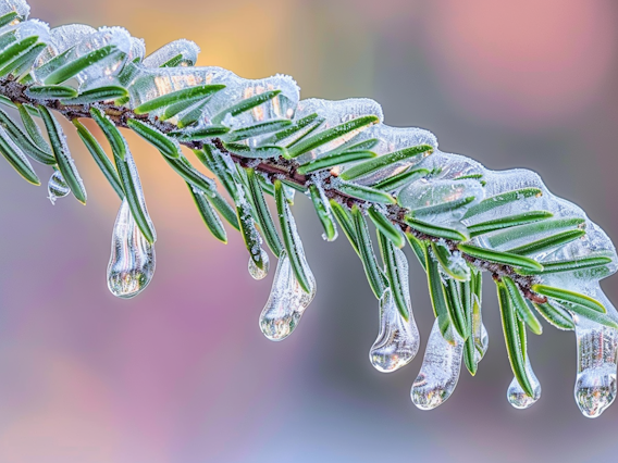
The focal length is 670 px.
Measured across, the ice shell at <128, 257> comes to 0.3 inches.
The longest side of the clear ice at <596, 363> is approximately 0.8 inches.
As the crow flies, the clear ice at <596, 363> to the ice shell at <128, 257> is 3.1 inches.
